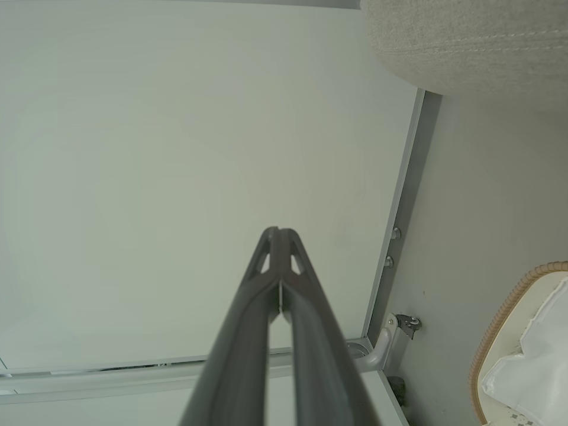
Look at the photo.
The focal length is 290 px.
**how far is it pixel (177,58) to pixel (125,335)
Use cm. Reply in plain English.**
The distance of pixel (177,58) from pixel (125,335) is about 74.2 centimetres.

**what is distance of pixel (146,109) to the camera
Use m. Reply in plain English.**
Along the camera's viewing axis, pixel (146,109) is 0.577 metres out.

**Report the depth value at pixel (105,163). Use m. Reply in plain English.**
The camera sees pixel (105,163) at a depth of 0.603 metres.

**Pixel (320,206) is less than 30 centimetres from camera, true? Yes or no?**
No

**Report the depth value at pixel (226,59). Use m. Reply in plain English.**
Pixel (226,59) lies at roughly 0.566 metres from the camera.

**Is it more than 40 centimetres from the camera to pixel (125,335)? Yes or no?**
Yes

